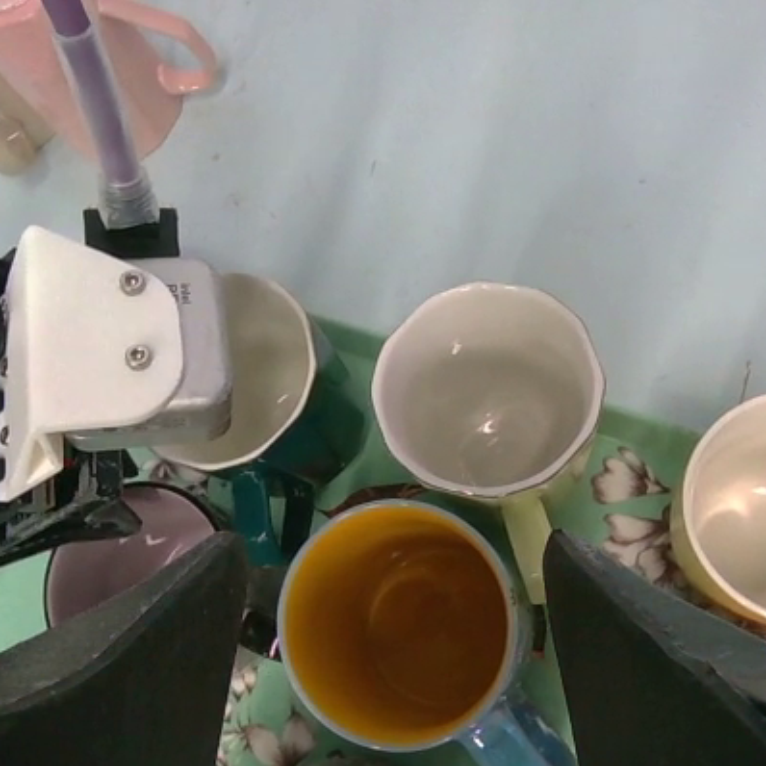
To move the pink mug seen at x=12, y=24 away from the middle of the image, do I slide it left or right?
Left
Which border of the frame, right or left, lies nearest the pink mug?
Left
